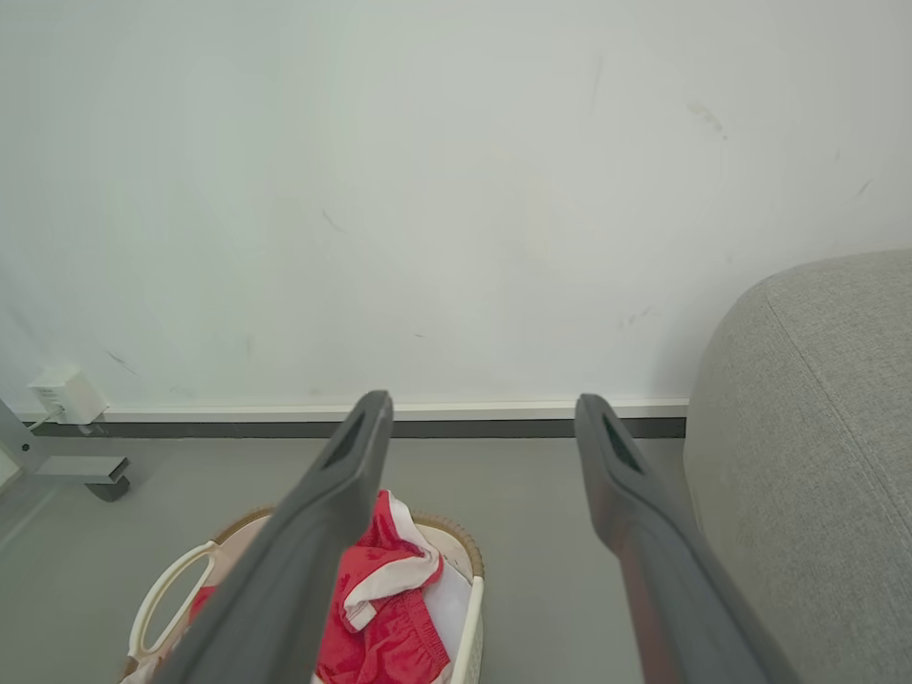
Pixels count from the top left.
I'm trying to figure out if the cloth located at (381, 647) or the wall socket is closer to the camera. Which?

The cloth, by the look of it.

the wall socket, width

Best guess: 11.5 centimeters.

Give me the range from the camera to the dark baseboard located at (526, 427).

About 72.5 centimeters from the camera.

